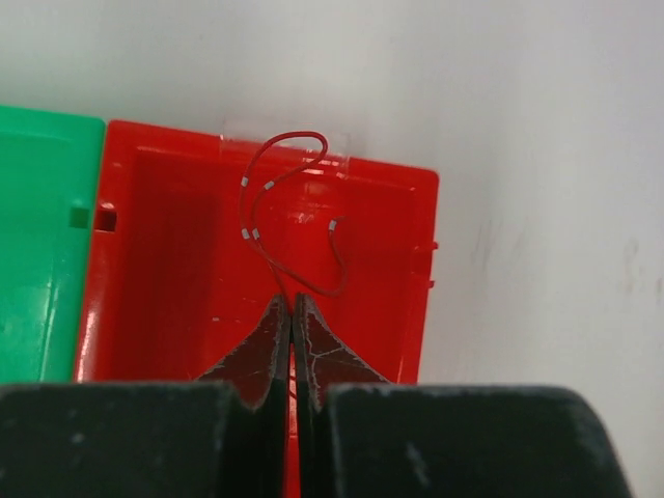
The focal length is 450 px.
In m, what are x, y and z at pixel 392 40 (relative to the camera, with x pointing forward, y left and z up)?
(0.252, -0.033, 0.116)

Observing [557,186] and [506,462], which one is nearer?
[506,462]

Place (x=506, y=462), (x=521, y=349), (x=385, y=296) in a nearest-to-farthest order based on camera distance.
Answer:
(x=506, y=462) → (x=385, y=296) → (x=521, y=349)

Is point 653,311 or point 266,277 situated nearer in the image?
point 266,277

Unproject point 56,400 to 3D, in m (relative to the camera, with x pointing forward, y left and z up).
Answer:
(0.032, 0.021, -0.012)

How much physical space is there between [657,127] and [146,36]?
11.75 inches

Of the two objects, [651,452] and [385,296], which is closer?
[385,296]

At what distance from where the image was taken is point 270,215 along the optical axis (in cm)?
23.0

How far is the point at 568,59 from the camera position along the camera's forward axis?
27.3 cm

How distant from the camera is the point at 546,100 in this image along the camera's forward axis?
0.884 ft

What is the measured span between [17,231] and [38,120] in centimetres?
9.1

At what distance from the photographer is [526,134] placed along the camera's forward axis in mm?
266

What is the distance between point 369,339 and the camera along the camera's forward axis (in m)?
0.194

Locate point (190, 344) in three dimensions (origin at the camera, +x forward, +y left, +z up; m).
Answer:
(0.222, 0.072, -0.049)

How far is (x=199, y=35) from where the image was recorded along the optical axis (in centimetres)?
23.1

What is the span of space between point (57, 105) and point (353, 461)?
24.7 centimetres

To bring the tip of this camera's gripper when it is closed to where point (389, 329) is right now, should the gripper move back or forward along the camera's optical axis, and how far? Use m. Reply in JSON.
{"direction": "forward", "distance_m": 0.028}

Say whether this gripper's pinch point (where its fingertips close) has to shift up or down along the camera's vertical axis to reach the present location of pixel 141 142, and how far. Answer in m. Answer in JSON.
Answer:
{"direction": "up", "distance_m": 0.054}

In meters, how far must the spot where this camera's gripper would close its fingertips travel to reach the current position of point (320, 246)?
0.089

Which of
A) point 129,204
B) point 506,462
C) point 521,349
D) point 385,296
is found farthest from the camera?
point 521,349

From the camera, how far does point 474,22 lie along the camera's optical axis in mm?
263

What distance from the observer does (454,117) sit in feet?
0.844

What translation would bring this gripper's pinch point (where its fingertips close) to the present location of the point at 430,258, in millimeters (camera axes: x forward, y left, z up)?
(20, -49, 14)

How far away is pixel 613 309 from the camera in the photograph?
0.894 ft

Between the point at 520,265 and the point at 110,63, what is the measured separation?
0.246 meters

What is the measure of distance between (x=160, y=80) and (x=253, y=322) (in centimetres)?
13.4

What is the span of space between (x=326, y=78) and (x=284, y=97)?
0.025m
